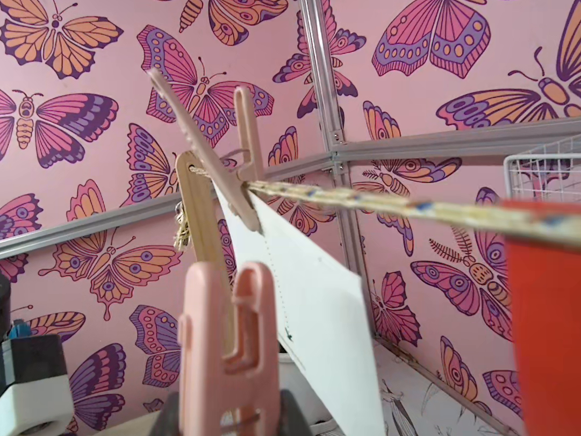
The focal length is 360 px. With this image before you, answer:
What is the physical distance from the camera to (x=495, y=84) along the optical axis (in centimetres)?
49.5

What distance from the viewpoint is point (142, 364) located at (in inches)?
28.45

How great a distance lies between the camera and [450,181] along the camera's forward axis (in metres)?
0.596

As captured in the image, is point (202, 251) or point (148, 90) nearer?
point (202, 251)

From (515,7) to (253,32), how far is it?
45.7 centimetres

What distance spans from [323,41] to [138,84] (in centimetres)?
38.8

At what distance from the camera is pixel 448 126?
57.0 cm

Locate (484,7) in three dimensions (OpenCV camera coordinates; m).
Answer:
(0.228, -0.237, 0.480)

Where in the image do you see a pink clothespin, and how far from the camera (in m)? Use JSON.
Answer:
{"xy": [227, 372], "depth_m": 0.078}

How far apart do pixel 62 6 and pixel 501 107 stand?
72.0 cm

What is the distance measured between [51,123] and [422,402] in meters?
0.801

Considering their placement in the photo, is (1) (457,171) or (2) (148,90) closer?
(1) (457,171)

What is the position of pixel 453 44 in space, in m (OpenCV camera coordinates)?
(0.213, -0.218, 0.528)

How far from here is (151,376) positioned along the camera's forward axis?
73.3 cm

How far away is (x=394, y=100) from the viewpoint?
0.649 meters

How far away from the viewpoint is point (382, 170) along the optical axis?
0.725 meters

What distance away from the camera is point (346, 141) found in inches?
31.54

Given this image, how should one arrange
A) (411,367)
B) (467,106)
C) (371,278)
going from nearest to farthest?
(467,106)
(411,367)
(371,278)
